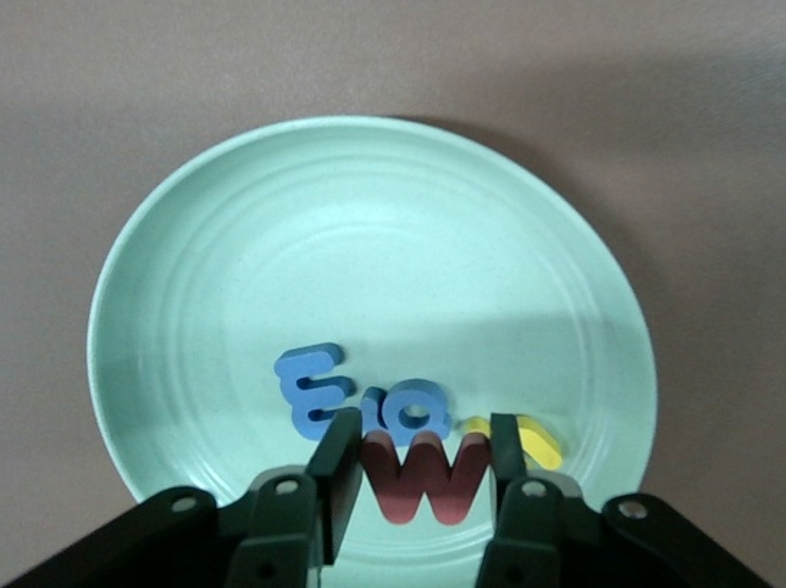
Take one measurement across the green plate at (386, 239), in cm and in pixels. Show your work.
True size ≈ 18.5 cm
Opposite edges: (93, 307), (641, 313)
Apparent size = sqrt((641 - 93)^2 + (313 - 307)^2) = 548 px
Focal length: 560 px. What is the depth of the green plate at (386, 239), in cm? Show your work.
Depth = focal length * true size / apparent size = 560 * 18.5 / 548 = 18.9 cm
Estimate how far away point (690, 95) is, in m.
0.18
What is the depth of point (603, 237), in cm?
19.9
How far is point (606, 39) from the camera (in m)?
0.18
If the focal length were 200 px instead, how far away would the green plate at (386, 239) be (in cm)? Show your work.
Depth = focal length * true size / apparent size = 200 * 18.5 / 548 = 6.8 cm
